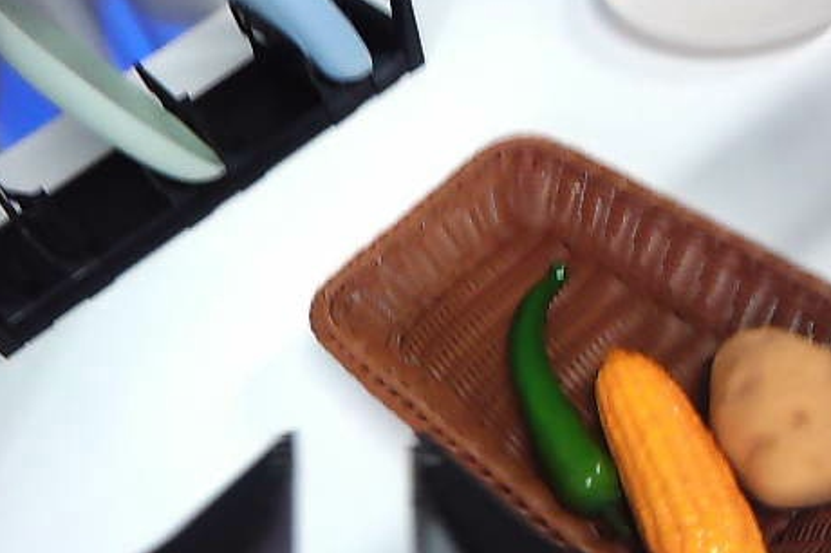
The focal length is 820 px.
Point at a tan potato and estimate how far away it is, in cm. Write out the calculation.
Location: (788, 412)
Opposite edges: (786, 331), (786, 508)
Span in the image = 508 − 331 = 177 px
Physical span ≈ 8.3 cm
Depth = focal length × physical span ÷ span in the image = 820 × 8.3 ÷ 177 = 38.5 cm
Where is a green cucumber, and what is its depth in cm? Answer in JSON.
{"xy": [551, 405], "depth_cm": 42.5}
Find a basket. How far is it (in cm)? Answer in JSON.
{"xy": [486, 243], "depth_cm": 52.9}
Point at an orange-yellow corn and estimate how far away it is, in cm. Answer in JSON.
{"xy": [680, 474], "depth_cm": 37.1}
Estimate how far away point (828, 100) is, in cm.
54.6
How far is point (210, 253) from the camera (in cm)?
60.9
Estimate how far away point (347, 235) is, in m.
0.585
